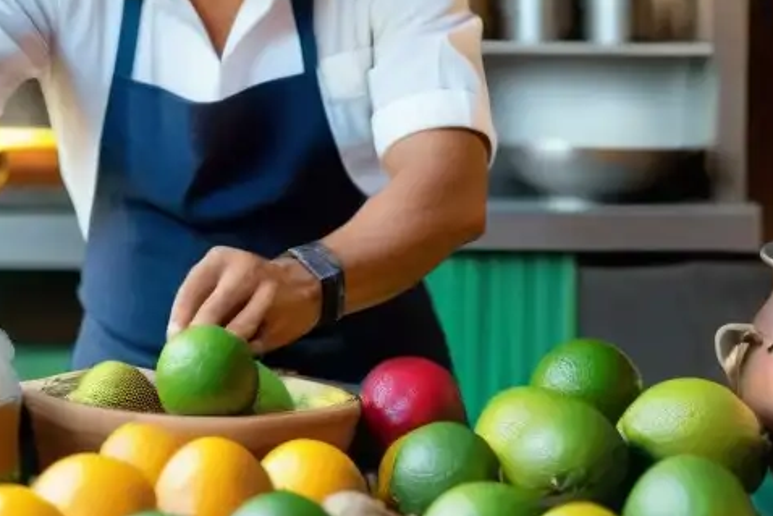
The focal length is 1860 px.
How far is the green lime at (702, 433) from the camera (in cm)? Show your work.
Opposite edges: (616, 422), (767, 470)
Real size ≈ 12.9 cm
Size in pixels = √((767 - 616)² + (470 - 422)²) = 158 px
Depth = focal length · real size / size in pixels = 1860 · 12.9 / 158 = 151.9 cm
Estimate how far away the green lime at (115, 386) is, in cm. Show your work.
Opposite edges: (68, 395), (162, 405)
Real size ≈ 8.3 cm
Size in pixels = √((162 - 68)² + (405 - 395)²) = 95 px
Depth = focal length · real size / size in pixels = 1860 · 8.3 / 95 = 162.5 cm
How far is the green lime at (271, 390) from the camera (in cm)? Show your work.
Opposite edges: (258, 361), (258, 414)
Real size ≈ 4.7 cm
Size in pixels = 414 - 361 = 53 px
Depth = focal length · real size / size in pixels = 1860 · 4.7 / 53 = 164.9 cm
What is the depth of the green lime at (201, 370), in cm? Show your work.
Opposite edges: (155, 370), (258, 370)
Real size ≈ 8.6 cm
Size in pixels = 258 - 155 = 103 px
Depth = focal length · real size / size in pixels = 1860 · 8.6 / 103 = 155.3 cm
